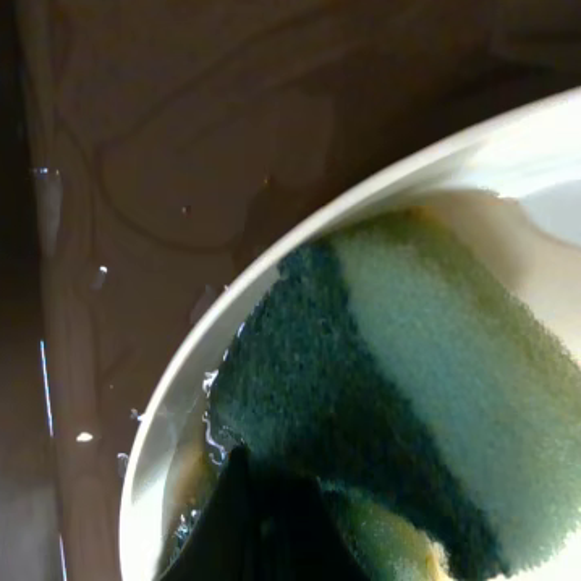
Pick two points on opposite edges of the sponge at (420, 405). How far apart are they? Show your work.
True size ≈ 4.1 cm
Edges: (354, 496), (505, 290)
Size in pixels = sqrt((505 - 354)^2 + (496 - 290)^2) = 255 px
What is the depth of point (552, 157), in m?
0.080
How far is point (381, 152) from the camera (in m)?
0.085
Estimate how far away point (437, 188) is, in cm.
8.4
